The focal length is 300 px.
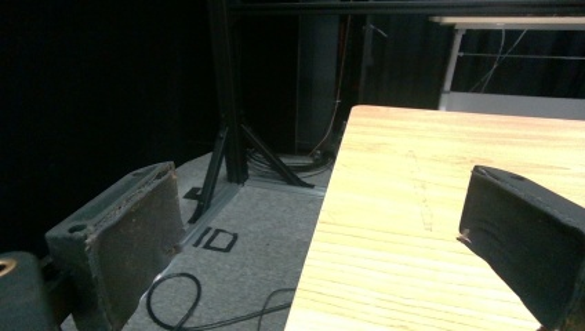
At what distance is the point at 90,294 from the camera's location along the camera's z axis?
0.200 feet

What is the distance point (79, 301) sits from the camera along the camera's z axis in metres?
0.062
